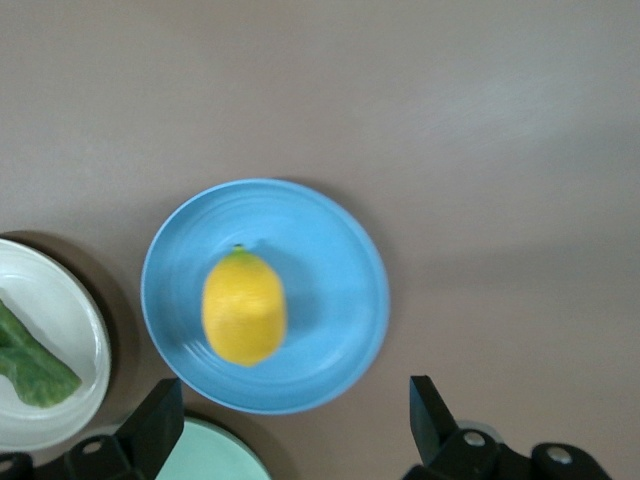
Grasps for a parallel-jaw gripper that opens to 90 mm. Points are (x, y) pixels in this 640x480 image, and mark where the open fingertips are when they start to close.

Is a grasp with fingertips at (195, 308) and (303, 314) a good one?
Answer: Yes

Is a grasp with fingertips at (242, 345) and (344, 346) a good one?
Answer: No

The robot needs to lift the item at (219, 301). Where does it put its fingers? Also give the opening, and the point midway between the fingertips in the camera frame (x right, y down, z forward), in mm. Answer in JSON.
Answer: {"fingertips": [[199, 305], [298, 305]], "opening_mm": 78, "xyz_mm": [-58, 49, 302]}

